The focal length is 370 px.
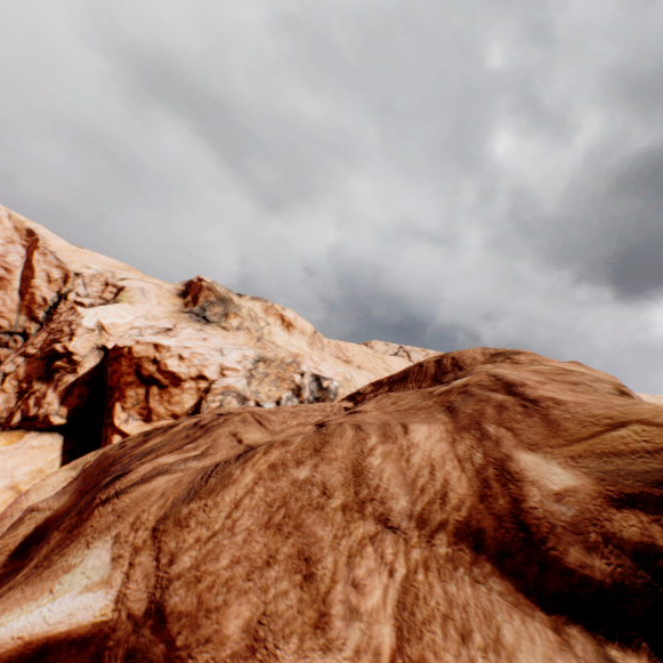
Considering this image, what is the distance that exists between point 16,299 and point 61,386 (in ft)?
46.4

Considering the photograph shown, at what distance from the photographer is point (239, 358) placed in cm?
2698

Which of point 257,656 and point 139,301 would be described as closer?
point 257,656

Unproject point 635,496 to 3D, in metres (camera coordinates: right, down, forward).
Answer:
(3.88, 2.12, 4.68)

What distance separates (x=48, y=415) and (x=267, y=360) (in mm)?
14348

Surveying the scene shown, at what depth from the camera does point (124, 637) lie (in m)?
3.91

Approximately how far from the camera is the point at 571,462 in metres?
5.36

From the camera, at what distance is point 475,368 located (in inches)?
449

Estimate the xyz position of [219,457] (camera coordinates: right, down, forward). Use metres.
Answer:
(-2.16, 2.43, 7.07)

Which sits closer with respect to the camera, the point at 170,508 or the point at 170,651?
the point at 170,651

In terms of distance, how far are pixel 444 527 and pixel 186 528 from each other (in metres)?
3.40

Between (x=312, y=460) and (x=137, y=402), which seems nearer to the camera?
(x=312, y=460)

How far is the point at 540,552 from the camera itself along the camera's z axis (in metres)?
4.46

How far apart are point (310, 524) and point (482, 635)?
2174mm

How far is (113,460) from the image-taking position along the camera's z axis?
9875 millimetres

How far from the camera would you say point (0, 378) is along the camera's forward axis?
25337 mm

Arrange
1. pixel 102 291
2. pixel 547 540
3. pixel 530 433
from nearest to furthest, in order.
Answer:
pixel 547 540
pixel 530 433
pixel 102 291

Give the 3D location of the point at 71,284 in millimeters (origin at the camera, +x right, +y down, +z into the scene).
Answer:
(-23849, -4240, 33478)

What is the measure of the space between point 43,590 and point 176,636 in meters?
2.03

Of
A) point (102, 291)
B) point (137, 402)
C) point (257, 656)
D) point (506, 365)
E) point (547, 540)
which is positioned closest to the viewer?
point (257, 656)

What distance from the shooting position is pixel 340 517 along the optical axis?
4.87 m

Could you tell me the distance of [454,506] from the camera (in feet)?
16.5

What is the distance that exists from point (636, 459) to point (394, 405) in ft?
15.3
